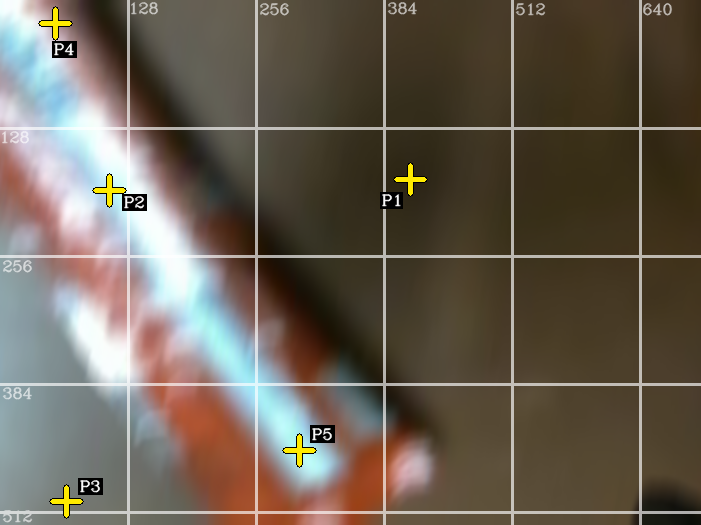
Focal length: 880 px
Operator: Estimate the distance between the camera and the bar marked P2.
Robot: From the viewpoint of this photo, the bar marked P2 is 182 mm away.
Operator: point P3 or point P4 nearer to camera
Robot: In the depth comparison of point P3 and point P4, the closer one is point P4.
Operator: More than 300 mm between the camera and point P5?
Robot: No
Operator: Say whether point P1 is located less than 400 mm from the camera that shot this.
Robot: Yes
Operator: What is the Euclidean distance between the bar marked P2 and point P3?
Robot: A string stretched from the bar marked P2 to point P3 would measure 81 mm.
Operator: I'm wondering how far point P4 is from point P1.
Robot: The vector from point P1 to point P4 has a length of 85 mm.
